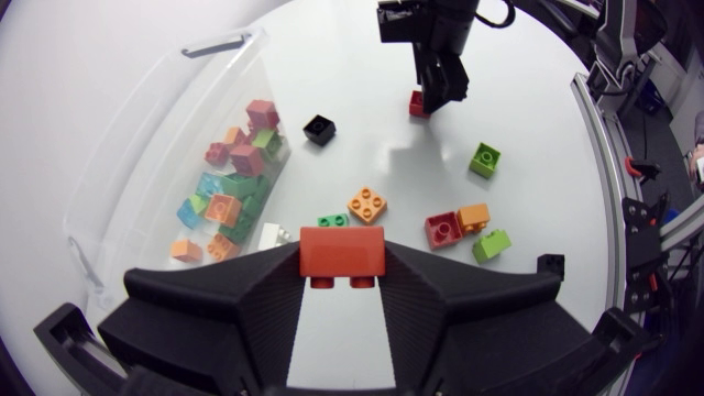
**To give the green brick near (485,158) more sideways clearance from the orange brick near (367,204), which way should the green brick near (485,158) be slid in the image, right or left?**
Right

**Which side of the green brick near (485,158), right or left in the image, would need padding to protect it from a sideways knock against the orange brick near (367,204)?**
Left

